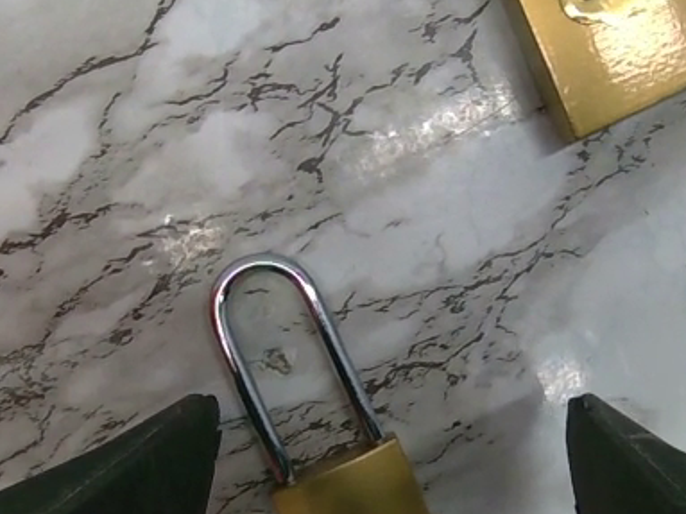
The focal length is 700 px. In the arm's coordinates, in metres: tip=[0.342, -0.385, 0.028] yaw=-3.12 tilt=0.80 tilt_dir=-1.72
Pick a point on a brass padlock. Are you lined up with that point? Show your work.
Brass padlock: pixel (353, 511)
Where the gripper would land if it went straight down: (384, 402)
Gap right in the picture ~ -0.008 m
Gap up in the picture ~ -0.022 m
Picture right, in the arm's axes = (cos(yaw), sin(yaw)) = (cos(-3.12), sin(-3.12)) = (-1.000, -0.022)
Picture up, in the arm's axes = (-sin(yaw), cos(yaw)) = (0.022, -1.000)
Move = gap right * picture right + gap up * picture up = -0.008 * (-1.000, -0.022) + (-0.022) * (0.022, -1.000) = (0.008, 0.022) m
Goal = tip + move = (0.342, -0.385) + (0.008, 0.022) = (0.350, -0.363) m
Distance to move = sqrt(0.008**2 + 0.022**2) = 0.023 m
Lined up (within 0.02 m)? 0.023 >= 0.02, so no
